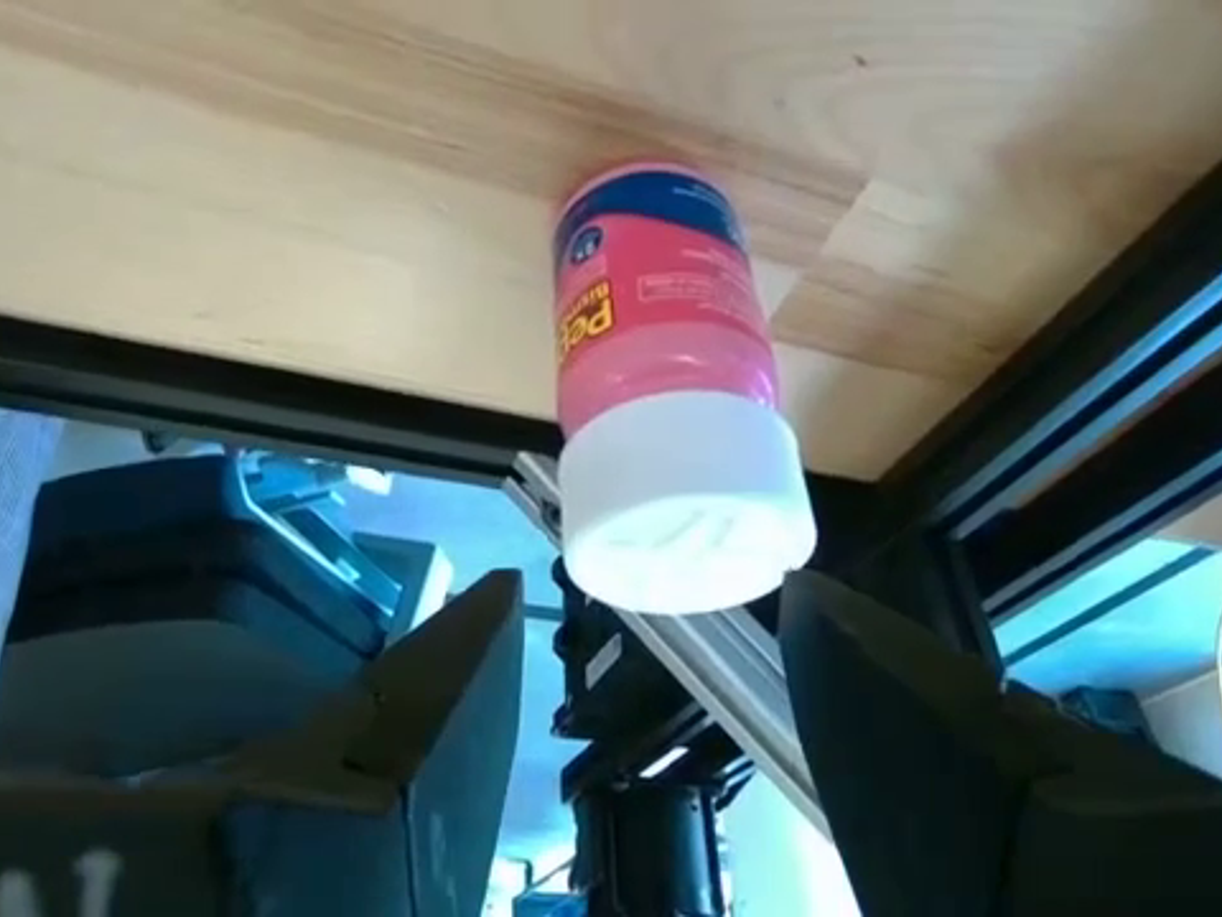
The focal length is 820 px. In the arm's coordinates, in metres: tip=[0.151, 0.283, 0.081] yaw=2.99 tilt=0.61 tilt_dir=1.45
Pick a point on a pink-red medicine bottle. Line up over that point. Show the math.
Pink-red medicine bottle: pixel (653, 294)
Where the gripper would land: (646, 423)
Error right in the image ≈ 0.003 m
Error up in the image ≈ 0.001 m
Image right, in the arm's axes = (cos(yaw), sin(yaw)) = (cos(2.99), sin(2.99)) = (-0.989, 0.151)
Image up, in the arm's axes = (-sin(yaw), cos(yaw)) = (-0.151, -0.989)
Move = error right · image right + error up · image up = 0.003 · (-0.989, 0.151) + 0.001 · (-0.151, -0.989) = (-0.003, -0.001) m
Goal = tip + move = (0.151, 0.283) + (-0.003, -0.001) = (0.148, 0.282) m
Length of the move = √((-0.003)² + (-0.001)²) = 0.003 m
Already lined up (within 0.02 m)? 0.003 < 0.02, so yes
